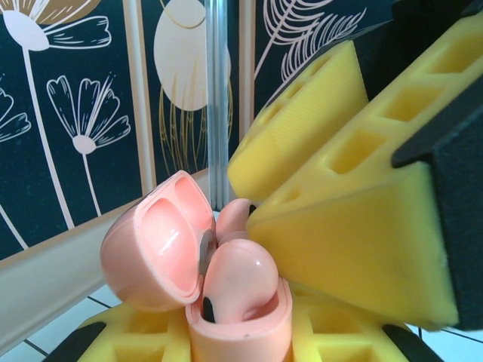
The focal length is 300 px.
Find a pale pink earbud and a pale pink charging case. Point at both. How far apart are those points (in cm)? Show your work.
Pale pink earbud: at (240, 284), depth ~ 5.7 cm
Pale pink charging case: at (178, 219), depth ~ 7.5 cm
Gap across the image ~ 1.9 cm
Depth gap = 7.5 - 5.7 = 1.8 cm
Straight-line distance = sqrt(gap across the image**2 + depth gap**2) = sqrt(1.9**2 + 1.8**2) = 2.6 cm
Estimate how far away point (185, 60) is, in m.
0.69
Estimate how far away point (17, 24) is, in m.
0.38
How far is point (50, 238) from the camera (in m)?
0.47
